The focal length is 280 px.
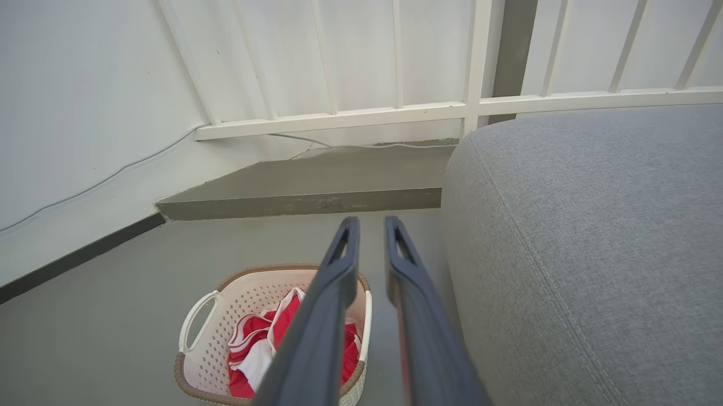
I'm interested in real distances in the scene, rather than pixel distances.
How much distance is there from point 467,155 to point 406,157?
517 mm

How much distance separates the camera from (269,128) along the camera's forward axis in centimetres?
86.3

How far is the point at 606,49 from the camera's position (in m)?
0.740

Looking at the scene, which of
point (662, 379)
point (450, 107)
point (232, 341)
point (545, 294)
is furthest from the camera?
point (450, 107)

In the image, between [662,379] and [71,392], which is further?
[71,392]

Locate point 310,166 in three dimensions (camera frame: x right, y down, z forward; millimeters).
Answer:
(-185, -126, 991)

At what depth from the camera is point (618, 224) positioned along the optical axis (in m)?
0.248

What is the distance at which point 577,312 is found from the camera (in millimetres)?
212

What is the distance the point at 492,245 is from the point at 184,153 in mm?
953

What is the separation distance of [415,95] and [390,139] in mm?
185

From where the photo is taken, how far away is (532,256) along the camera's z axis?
26.6 centimetres

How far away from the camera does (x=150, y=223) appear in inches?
35.58

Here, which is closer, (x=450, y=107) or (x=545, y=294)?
(x=545, y=294)

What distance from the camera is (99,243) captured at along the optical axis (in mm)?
827

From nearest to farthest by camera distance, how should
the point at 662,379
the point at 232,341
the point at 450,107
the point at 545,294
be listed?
the point at 662,379, the point at 545,294, the point at 232,341, the point at 450,107

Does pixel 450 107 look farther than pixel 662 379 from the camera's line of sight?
Yes

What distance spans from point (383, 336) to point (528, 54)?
949 mm

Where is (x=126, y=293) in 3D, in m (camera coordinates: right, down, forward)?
(-0.614, 0.241, 0.695)

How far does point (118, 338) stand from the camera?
0.591 metres

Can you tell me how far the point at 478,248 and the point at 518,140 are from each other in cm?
18.6

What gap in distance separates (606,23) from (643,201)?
2.500 feet

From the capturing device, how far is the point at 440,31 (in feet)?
2.950

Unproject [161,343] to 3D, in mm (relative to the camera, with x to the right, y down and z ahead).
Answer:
(-428, 304, 571)
